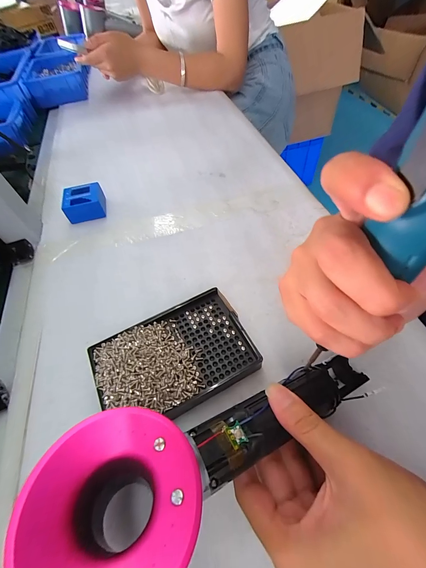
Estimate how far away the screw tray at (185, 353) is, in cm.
23.6
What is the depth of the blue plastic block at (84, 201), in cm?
37.6
